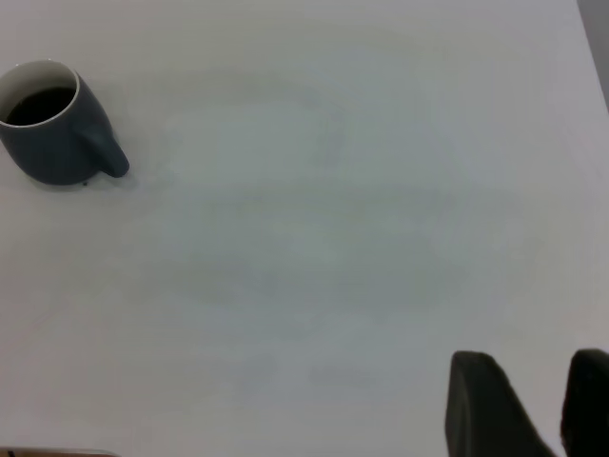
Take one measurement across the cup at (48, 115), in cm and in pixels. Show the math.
Real size ≈ 11.2 cm
Endpoints: (24, 64), (79, 182)
Size in the image = √((79 − 24)² + (182 − 64)²) = 130 px
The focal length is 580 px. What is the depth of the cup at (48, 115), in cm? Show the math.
Distance = focal length × real size ÷ size in the image = 580 × 11.2 ÷ 130 = 50.0 cm
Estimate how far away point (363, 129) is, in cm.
57.5
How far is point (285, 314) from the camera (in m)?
0.48
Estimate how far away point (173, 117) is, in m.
0.58
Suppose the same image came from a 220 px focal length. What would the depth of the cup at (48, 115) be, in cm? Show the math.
Distance = focal length × real size ÷ size in the image = 220 × 11.2 ÷ 130 = 19.0 cm
